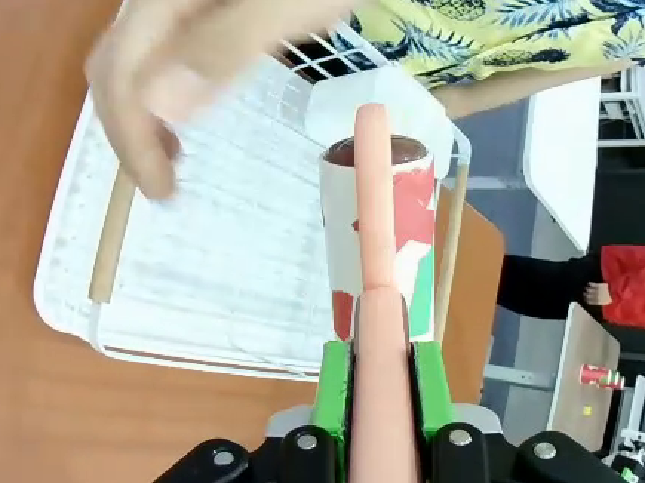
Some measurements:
Prompt: what is distance of the roll at (378,214) to the camera
[m] Number only.
Response: 0.156

Prompt: how much further is the spot at pixel (60,313) than the spot at pixel (491,446) from the cam
[m] Number only.
Response: 0.293

Prompt: At what distance from the camera does the spot at pixel (473,465) appear, in m? Number only.
Response: 0.094

Prompt: Could you estimate how far the spot at pixel (589,368) is from the camera, in m? Number only.
Response: 1.908

